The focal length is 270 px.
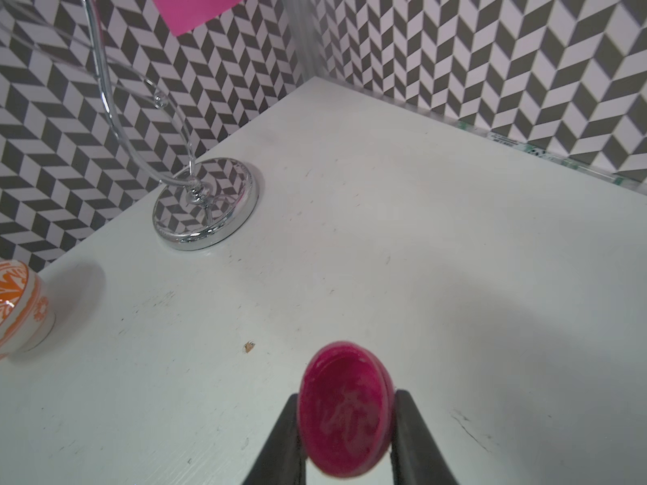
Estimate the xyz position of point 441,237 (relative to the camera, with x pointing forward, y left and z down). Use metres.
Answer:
(0.296, -0.132, -0.004)

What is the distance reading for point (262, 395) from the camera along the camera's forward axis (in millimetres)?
237

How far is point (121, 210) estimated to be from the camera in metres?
0.467

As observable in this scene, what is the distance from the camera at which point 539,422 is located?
7.43 inches

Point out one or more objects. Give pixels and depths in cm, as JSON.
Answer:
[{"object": "open magenta paint jar", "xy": [345, 409], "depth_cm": 8.9}]

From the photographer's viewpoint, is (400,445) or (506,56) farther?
(506,56)

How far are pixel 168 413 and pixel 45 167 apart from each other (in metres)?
0.370

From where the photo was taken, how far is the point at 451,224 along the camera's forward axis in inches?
11.98

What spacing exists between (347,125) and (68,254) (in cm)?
45.7

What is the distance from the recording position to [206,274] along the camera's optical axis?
0.329 m

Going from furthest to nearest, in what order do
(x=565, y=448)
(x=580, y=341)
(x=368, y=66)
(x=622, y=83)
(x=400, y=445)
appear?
(x=368, y=66) > (x=622, y=83) > (x=580, y=341) > (x=565, y=448) > (x=400, y=445)

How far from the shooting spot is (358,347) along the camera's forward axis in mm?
91

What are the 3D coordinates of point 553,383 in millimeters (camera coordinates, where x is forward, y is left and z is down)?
(201, -180, 103)

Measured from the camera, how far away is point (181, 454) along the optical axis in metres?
0.224

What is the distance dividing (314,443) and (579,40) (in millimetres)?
391

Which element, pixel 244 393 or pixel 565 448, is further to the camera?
pixel 244 393

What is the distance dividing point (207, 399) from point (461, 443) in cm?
21.4

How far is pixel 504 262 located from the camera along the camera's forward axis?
0.267m
